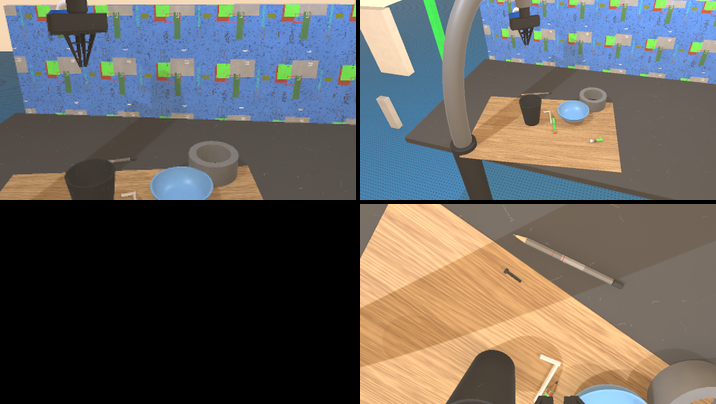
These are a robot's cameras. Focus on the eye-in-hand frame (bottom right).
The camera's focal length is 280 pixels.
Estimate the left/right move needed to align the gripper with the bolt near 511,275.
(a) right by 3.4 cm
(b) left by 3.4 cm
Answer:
b
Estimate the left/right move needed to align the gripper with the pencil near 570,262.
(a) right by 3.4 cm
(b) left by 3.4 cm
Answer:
a
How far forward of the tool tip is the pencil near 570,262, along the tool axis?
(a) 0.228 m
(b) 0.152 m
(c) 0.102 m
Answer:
a
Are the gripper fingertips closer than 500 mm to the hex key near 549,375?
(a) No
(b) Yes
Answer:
b
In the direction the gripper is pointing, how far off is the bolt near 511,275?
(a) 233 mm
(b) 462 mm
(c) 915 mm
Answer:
a
